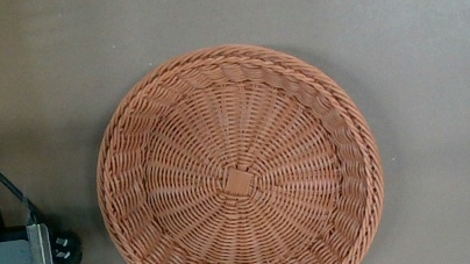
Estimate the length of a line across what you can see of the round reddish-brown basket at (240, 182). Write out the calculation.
Physical size ≈ 28.7 cm
Opposite edges: (98, 182), (382, 182)
Size in the image = 382 - 98 = 284 px
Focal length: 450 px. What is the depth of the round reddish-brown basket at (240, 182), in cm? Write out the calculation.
Depth = focal length * physical size / size in the image = 450 * 28.7 / 284 = 45.5 cm
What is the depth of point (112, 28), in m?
0.48
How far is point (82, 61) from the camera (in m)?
0.49
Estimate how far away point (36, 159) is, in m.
0.53
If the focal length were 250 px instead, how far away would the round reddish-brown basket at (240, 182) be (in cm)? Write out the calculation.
Depth = focal length * physical size / size in the image = 250 * 28.7 / 284 = 25.3 cm
